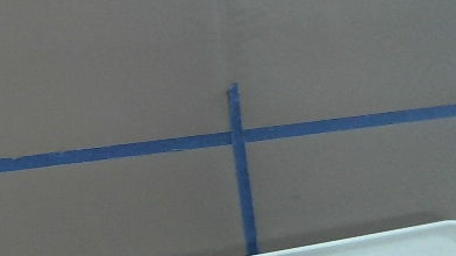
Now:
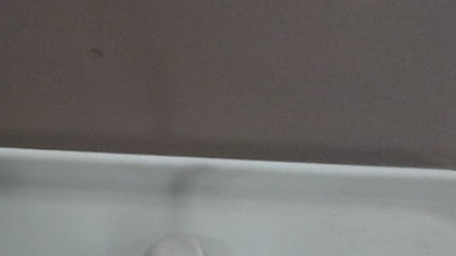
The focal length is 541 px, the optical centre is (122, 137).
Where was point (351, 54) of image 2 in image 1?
[399, 177]
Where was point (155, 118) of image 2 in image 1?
[327, 221]
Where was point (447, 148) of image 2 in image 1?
[442, 210]
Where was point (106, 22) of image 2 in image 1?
[298, 183]
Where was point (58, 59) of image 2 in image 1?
[282, 204]
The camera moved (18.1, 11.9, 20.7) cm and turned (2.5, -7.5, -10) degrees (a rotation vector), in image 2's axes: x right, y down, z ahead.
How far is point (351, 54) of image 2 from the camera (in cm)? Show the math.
Match in image 1: (399, 177)
Lens distortion: small
With the camera's turn undone = (399, 177) rotated by (-2.5, 7.5, 10) degrees = (483, 263)
Disparity in y = 263 − 54 = 209 px
Pixels from centre = 263 − 137 = 126 px
Depth = (focal length × move down − pixels from centre × move ahead) ÷ disparity = (541 × 11.9 − 126 × 20.7) ÷ 209 = (6437.9 − 2608.2) ÷ 209 = 3829.7 ÷ 209 = 18.3 cm
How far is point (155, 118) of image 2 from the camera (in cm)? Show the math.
Match in image 1: (327, 221)
Lens distortion: small
With the camera's turn undone = (327, 221) rotated by (-2.5, 7.5, 10) degrees = (393, 294)
Disparity in x = 393 − 155 = 238 px
Pixels from centre = 393 − 122 = 271 px
Depth = (focal length × move right − pixels from centre × move ahead) ÷ disparity = (541 × 18.1 − 271 × 20.7) ÷ 238 = (9792.1 − 5609.7) ÷ 238 = 4182.4 ÷ 238 = 17.6 cm
